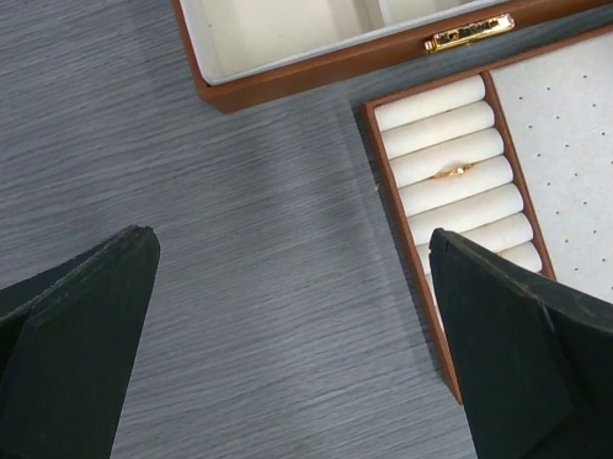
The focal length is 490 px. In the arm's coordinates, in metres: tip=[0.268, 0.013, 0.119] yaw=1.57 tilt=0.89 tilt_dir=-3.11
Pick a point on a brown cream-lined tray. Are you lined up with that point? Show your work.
Brown cream-lined tray: at (552, 153)
Spot straight below the gripper: (300, 214)
Offset right in the image ≈ 0.122 m
Offset up in the image ≈ 0.030 m
Image right, in the arm's axes = (cos(yaw), sin(yaw)) = (cos(1.57), sin(1.57)) = (0.001, 1.000)
Image up, in the arm's axes = (-sin(yaw), cos(yaw)) = (-1.000, 0.001)
Move = offset right × image right + offset up × image up = 0.122 × (0.001, 1.000) + 0.030 × (-1.000, 0.001) = (-0.030, 0.122) m
Target = tip + move = (0.268, 0.013) + (-0.030, 0.122) = (0.238, 0.135) m
Distance to move = √((-0.030)² + 0.122²) = 0.126 m
Lined up (within 0.02 m)? 0.126 ≥ 0.02, so no
